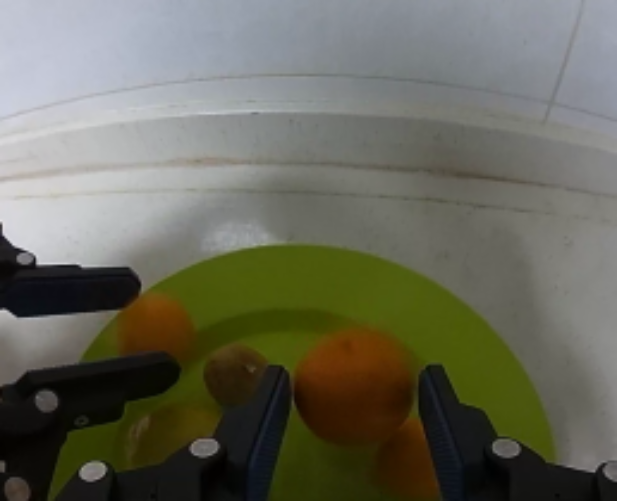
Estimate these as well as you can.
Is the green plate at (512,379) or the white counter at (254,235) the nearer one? The green plate
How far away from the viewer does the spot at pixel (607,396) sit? Around 14.8 cm
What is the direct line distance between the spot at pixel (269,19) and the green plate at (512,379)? Around 23.6 cm
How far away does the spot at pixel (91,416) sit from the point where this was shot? Around 9.5 cm
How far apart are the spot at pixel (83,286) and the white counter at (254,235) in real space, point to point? Around 12.1 cm
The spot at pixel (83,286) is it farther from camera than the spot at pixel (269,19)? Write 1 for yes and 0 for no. 0
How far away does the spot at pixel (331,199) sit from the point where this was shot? Around 24.9 cm
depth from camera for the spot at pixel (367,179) Around 26.0 cm
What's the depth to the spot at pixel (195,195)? Around 26.1 cm
